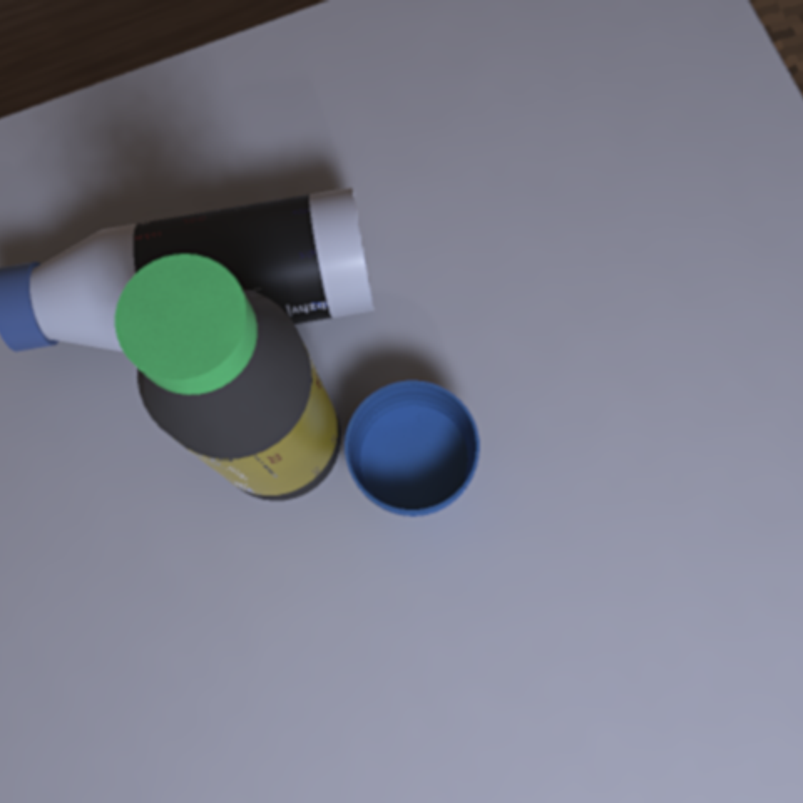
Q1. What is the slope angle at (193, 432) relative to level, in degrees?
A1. ~70 deg

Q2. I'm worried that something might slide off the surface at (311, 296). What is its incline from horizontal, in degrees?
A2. ~59 deg

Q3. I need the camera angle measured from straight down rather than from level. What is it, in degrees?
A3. ~14 deg

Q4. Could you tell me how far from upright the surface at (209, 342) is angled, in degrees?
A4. ~90 deg

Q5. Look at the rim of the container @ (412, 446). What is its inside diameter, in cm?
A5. ~4.3cm

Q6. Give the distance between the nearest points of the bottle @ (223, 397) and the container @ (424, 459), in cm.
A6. ~0.4cm

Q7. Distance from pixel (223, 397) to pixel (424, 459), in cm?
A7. ~12.2cm

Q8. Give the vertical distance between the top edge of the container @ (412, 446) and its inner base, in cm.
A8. ~2.2cm

